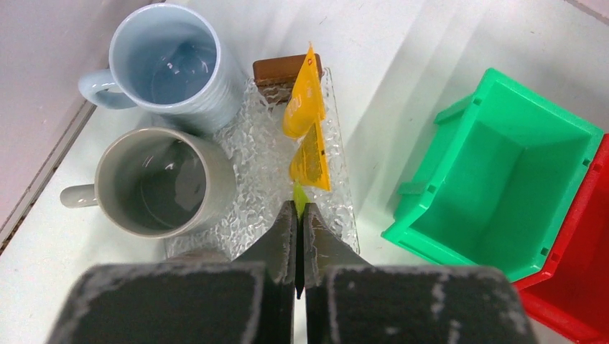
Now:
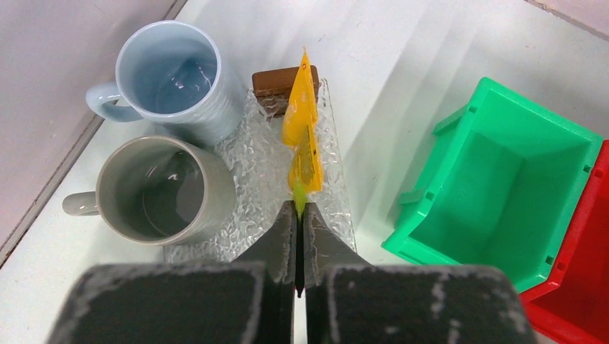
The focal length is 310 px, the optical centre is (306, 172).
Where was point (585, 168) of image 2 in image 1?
[585, 162]
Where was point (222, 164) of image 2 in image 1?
[221, 153]
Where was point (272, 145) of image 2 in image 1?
[272, 134]
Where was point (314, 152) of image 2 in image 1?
[321, 151]
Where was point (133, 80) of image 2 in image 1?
[128, 67]
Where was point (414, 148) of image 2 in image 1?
[415, 137]
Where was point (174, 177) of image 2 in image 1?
[172, 166]
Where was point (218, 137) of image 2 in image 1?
[217, 125]
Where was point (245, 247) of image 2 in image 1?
[245, 239]
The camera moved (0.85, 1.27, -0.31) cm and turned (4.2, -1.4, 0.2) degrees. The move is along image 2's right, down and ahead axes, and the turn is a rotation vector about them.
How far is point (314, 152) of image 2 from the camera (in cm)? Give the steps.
Match in image 1: (321, 151)
Lens distortion: small
Without the rotation = (321, 151) rotated by (-4.2, 1.4, -0.2) degrees = (329, 174)
Shift in y = 174 − 152 = 22 px
Pixels from centre = 174 − 172 = 2 px
Depth = (focal length × move down − pixels from centre × move ahead) ÷ shift = (310 × 1.27 − 2 × (-0.31)) ÷ 22 = (393.7 − (-0.62)) ÷ 22 = 394.32 ÷ 22 = 17.9 cm
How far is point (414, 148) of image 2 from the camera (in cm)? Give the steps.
Match in image 1: (415, 137)
Lens distortion: small
Without the rotation = (415, 137) rotated by (-4.2, 1.4, -0.2) degrees = (423, 159)
Shift in y = 159 − 148 = 11 px
Pixels from centre = 159 − 172 = -13 px
Depth = (focal length × move down − pixels from centre × move ahead) ÷ shift = (310 × 1.27 − (-13) × (-0.31)) ÷ 11 = (393.7 − 4.03) ÷ 11 = 389.67 ÷ 11 = 35.4 cm
